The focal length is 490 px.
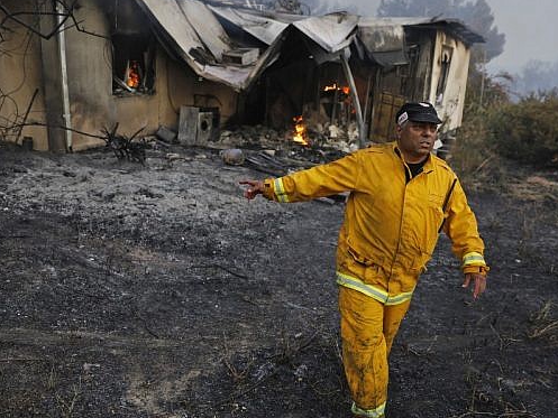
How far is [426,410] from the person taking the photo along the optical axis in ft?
10.0

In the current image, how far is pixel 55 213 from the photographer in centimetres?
568

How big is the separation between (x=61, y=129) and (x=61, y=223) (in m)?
3.88

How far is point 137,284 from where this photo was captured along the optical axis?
439cm

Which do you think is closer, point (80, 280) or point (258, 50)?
point (80, 280)

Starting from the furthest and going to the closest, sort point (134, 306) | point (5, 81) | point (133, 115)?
point (133, 115) > point (5, 81) > point (134, 306)

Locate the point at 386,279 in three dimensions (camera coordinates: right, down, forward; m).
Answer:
(0.58, 0.38, 2.67)

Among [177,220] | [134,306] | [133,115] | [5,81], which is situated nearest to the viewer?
[134,306]

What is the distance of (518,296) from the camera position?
16.8 ft

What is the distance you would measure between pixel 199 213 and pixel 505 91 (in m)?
20.4

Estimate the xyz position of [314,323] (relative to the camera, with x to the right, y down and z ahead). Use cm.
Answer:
(29, 94, 406)

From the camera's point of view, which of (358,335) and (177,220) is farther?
(177,220)

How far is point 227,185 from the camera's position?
25.5 feet

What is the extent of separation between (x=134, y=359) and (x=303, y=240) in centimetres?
311

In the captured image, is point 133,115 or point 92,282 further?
point 133,115

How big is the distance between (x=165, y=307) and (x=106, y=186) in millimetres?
3298

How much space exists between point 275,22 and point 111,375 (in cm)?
1077

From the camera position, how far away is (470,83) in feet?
70.1

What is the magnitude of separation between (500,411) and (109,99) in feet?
28.4

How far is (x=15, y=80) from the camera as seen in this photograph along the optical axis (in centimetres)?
855

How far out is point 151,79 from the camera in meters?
10.8

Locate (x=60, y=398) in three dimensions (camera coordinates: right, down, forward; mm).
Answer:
(-1251, 1084, 2788)

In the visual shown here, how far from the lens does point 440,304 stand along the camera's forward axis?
472 cm
